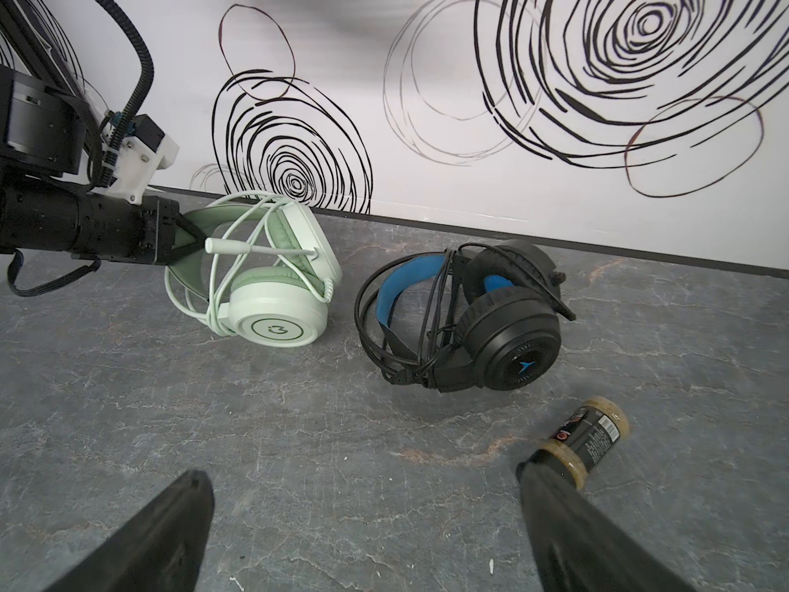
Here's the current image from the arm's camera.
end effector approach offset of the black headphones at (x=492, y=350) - 17.9 centimetres.
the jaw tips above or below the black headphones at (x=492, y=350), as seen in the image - Below.
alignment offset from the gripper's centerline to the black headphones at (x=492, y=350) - 11.6 centimetres to the right and 8.7 centimetres down.
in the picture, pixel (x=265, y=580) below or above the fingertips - Below.
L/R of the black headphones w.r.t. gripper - Right.
